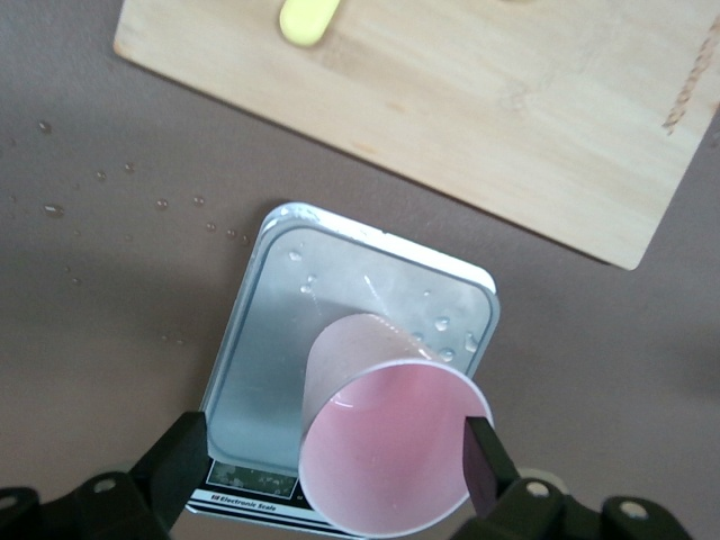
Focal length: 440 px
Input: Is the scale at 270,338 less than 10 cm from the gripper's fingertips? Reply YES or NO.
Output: YES
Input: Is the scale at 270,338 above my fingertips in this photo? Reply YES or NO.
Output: YES
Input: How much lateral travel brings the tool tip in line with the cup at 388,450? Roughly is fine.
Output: right 2 cm
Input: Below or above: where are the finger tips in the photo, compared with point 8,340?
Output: below
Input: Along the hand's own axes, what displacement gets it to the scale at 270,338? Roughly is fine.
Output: left 4 cm / up 2 cm / forward 7 cm
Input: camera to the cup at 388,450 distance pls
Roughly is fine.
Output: 20 cm
